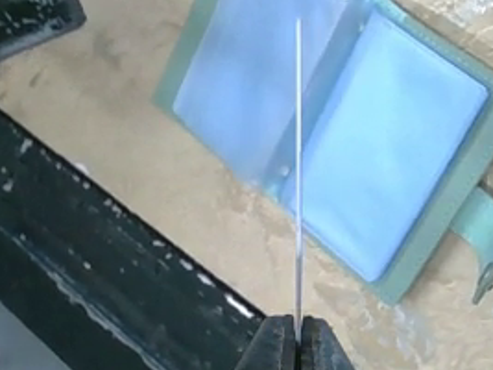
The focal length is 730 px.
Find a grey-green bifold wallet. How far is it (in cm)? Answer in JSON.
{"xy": [408, 117], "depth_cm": 27.8}
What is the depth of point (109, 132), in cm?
38.5
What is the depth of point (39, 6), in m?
0.23
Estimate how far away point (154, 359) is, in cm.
39.5
